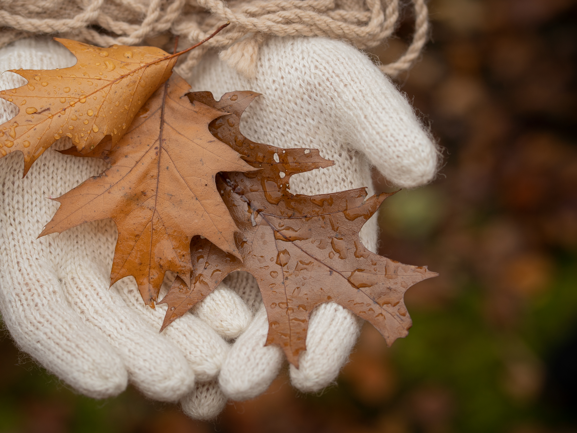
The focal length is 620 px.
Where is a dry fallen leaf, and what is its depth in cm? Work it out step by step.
Position in the image: (296, 244)
Opposite edges: (193, 96), (398, 337)
Apparent span = sqrt((398 - 193)^2 + (337 - 96)^2) = 316 px
Real span: about 12.6 cm
Distance = focal length * real span / apparent span = 620 * 12.6 / 316 = 24.7 cm
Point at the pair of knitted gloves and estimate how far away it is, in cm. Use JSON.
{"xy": [80, 257], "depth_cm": 25.5}
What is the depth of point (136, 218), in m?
0.238
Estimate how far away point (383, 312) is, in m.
0.237
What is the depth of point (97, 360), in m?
0.226
